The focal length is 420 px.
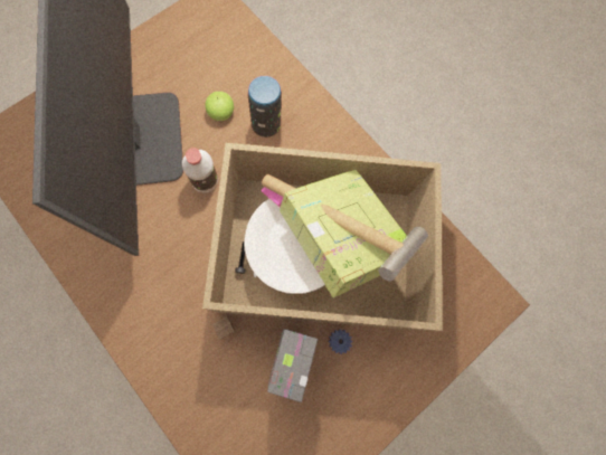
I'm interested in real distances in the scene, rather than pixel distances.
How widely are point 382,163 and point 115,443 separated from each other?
4.606 feet

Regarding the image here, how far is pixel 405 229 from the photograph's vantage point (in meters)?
0.920

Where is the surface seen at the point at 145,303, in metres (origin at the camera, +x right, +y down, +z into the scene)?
(-0.323, 0.156, 0.850)

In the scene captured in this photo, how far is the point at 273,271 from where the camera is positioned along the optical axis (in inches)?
31.68

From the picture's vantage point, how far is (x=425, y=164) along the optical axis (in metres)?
0.777

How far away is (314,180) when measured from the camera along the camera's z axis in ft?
2.917

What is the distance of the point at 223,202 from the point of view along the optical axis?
735mm

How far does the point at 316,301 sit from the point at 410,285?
0.634ft

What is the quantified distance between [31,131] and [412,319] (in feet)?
3.030

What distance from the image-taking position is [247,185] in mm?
920

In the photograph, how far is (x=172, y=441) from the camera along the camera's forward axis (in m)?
0.796

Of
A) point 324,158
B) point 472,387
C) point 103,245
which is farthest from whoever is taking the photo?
point 472,387

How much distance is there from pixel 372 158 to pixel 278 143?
0.264m

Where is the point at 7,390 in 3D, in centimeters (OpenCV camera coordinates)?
(-108.2, 59.7, 150.5)

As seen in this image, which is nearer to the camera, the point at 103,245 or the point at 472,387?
the point at 103,245

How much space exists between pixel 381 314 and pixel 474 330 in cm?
19.4

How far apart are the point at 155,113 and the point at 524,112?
1674 mm

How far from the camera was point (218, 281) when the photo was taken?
2.522 ft

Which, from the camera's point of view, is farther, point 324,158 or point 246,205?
point 246,205

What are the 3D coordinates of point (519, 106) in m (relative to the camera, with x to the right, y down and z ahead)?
(0.979, -0.548, 1.916)

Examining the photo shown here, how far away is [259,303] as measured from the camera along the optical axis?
33.96 inches

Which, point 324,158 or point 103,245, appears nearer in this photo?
point 324,158

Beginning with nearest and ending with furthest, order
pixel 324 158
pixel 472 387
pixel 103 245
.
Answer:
pixel 324 158 < pixel 103 245 < pixel 472 387
